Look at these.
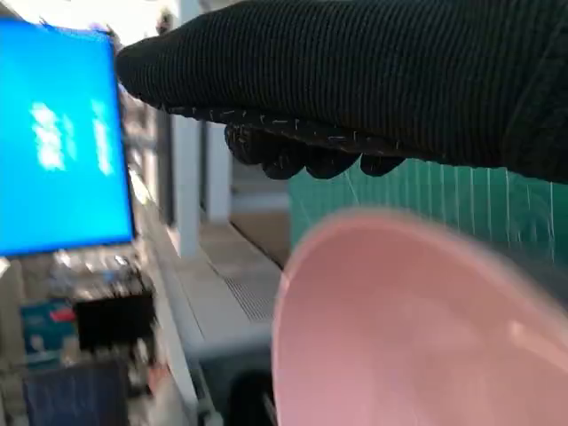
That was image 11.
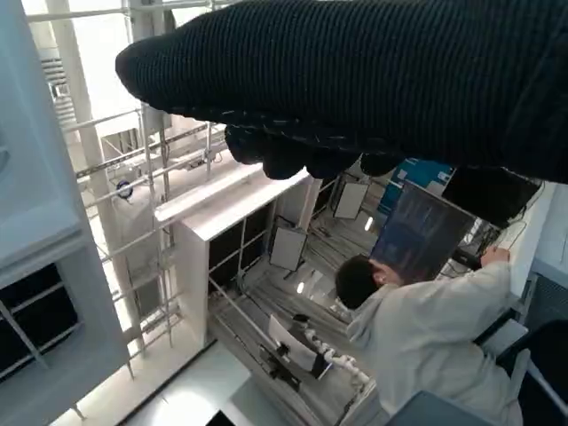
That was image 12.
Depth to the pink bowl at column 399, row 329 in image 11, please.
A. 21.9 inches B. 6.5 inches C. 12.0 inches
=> B. 6.5 inches
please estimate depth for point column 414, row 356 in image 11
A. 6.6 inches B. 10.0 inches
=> A. 6.6 inches
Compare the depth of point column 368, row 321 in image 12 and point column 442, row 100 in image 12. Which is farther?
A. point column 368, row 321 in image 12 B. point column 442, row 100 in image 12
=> A. point column 368, row 321 in image 12
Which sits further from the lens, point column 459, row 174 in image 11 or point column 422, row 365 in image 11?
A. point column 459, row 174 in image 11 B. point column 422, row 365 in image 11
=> A. point column 459, row 174 in image 11
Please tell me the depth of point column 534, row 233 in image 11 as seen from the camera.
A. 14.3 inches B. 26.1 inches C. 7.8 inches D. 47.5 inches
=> C. 7.8 inches
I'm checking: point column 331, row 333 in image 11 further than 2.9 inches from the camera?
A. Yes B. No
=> A. Yes
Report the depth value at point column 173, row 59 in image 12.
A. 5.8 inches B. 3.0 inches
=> B. 3.0 inches
